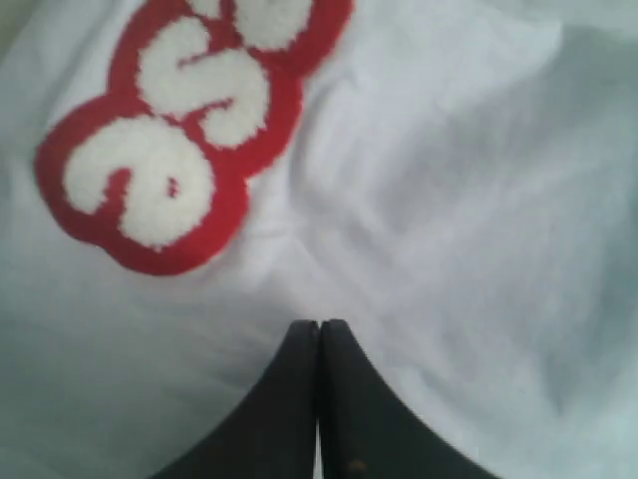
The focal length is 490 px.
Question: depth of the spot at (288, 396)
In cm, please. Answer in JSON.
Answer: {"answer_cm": 8.2}

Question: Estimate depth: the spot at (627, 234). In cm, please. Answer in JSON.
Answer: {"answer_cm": 14.1}

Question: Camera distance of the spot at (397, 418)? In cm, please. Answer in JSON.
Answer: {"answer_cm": 7.6}

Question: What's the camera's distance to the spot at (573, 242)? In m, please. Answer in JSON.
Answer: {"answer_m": 0.144}

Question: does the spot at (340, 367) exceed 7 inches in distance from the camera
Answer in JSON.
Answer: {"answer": false}

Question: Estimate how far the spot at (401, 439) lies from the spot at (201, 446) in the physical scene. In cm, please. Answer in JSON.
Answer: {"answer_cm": 2.8}

